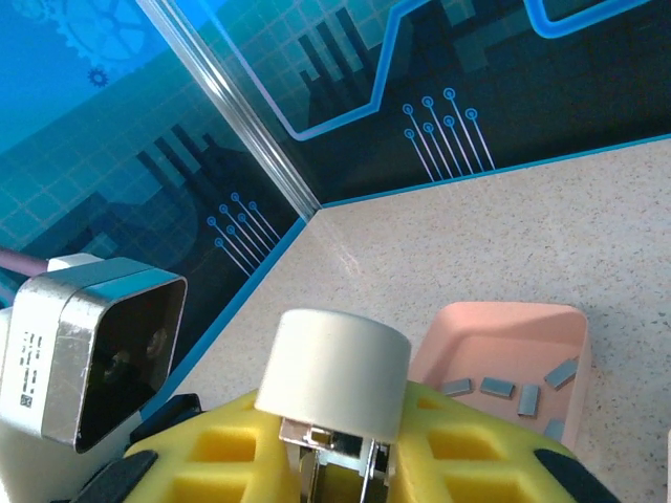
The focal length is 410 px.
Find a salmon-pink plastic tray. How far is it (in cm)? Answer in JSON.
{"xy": [511, 341], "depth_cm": 37.0}
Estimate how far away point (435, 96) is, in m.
0.603
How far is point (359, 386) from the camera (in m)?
0.066
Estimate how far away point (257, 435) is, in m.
0.070
